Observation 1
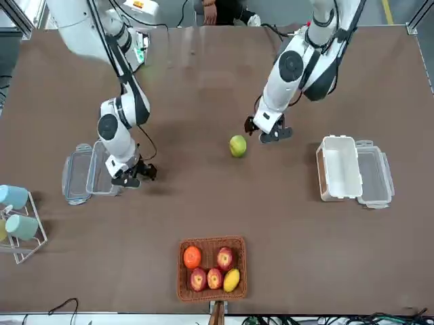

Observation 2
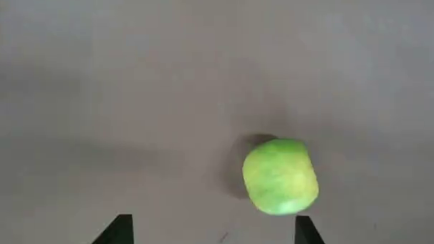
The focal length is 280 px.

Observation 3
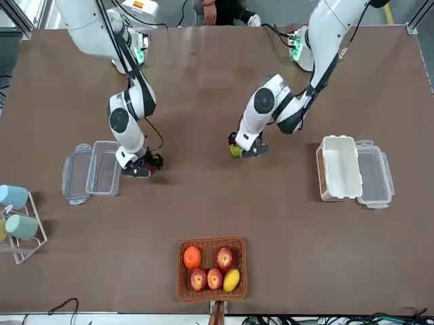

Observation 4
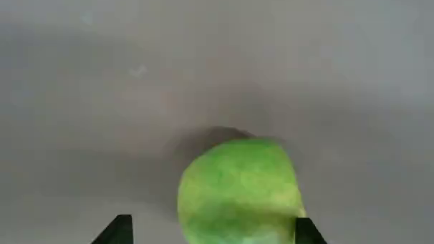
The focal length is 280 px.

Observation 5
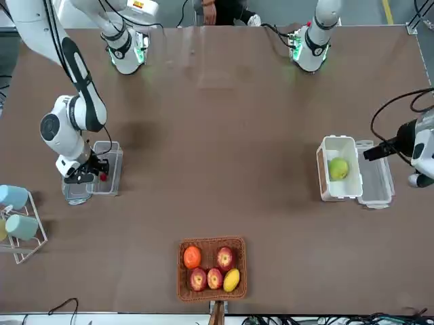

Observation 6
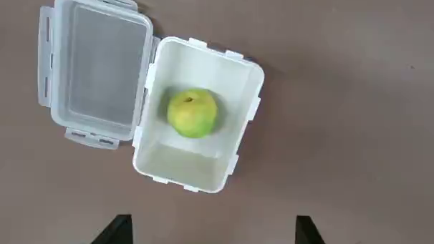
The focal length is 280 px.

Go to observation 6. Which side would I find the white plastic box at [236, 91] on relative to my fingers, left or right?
right
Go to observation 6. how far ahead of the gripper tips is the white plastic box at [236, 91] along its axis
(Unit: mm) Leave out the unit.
346
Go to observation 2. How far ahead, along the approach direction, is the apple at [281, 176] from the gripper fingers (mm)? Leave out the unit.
113
